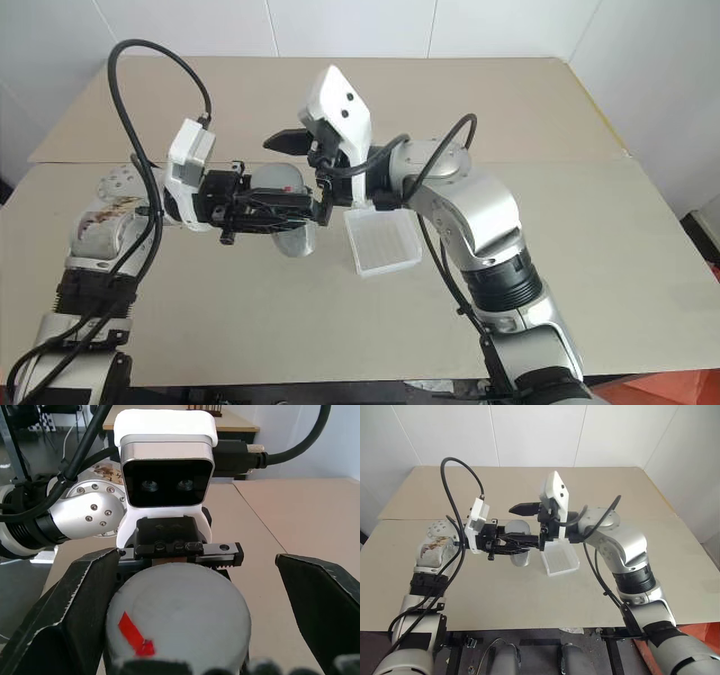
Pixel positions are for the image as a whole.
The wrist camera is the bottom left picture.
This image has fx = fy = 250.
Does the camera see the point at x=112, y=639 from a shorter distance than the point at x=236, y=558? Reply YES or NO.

YES

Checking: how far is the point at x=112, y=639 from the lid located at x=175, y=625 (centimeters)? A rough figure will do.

2

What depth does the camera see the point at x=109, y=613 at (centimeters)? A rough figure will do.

8

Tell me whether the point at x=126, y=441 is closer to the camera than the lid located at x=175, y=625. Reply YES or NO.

NO

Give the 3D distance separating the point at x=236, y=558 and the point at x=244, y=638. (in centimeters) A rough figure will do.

6

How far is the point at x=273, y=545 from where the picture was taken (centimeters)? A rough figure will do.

44

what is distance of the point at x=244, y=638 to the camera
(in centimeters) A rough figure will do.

7

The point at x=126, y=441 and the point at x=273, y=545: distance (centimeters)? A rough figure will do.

39

